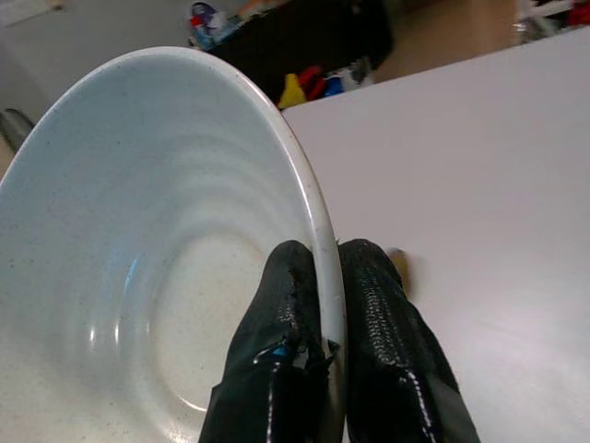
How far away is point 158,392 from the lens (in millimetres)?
141

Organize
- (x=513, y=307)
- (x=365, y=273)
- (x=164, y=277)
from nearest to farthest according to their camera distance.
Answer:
(x=365, y=273) → (x=164, y=277) → (x=513, y=307)

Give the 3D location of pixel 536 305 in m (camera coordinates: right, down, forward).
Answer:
(0.168, 0.061, 0.258)

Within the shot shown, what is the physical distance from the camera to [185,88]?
4.44 inches

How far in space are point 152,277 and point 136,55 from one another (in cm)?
8.5

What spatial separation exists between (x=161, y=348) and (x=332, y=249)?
0.343 ft

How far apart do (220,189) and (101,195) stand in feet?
0.187

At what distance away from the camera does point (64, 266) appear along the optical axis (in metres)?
0.154

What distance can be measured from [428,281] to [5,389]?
0.916 feet

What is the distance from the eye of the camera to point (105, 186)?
15.1 cm

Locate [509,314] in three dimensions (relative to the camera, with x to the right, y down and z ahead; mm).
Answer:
(151, 68, 262)

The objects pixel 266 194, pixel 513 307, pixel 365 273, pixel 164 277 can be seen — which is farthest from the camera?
pixel 513 307

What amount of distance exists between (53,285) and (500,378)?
9.98 inches

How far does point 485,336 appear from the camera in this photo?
25.8 cm

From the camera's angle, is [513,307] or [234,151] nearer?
[234,151]

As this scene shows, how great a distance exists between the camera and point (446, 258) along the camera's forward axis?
32.0 cm

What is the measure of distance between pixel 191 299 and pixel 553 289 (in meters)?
0.252

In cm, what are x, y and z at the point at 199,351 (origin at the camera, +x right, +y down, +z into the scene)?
(-3.5, 4.8, 13.5)

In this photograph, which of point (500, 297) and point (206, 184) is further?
point (500, 297)

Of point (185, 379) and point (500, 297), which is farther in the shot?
point (500, 297)

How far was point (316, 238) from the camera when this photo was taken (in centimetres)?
7.4

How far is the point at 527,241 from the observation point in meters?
0.299

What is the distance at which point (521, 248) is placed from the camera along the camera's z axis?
0.297 m
